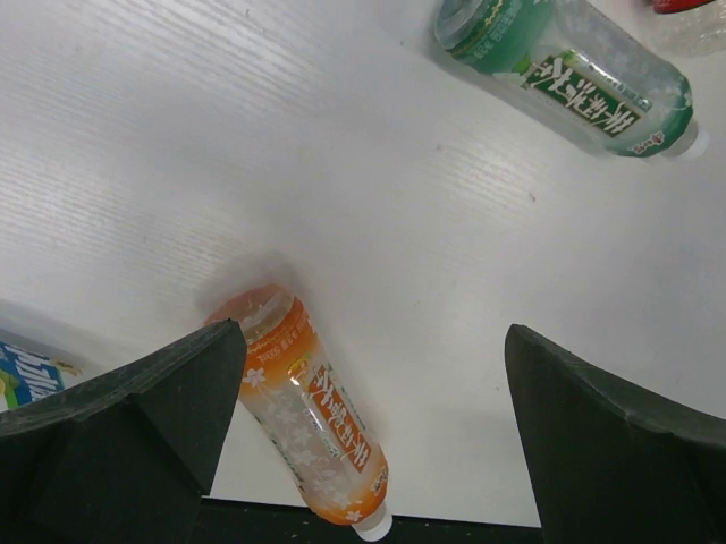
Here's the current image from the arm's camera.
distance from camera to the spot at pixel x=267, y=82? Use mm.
Roughly 283 millimetres.
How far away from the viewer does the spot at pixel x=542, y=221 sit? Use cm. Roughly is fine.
Roughly 38 centimetres.
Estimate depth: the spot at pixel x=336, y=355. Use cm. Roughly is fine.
Roughly 36 centimetres.
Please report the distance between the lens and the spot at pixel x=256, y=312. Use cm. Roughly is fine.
Roughly 29 centimetres.
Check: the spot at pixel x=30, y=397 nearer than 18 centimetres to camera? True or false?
False.
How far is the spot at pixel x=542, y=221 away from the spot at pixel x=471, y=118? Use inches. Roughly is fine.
Roughly 4 inches.
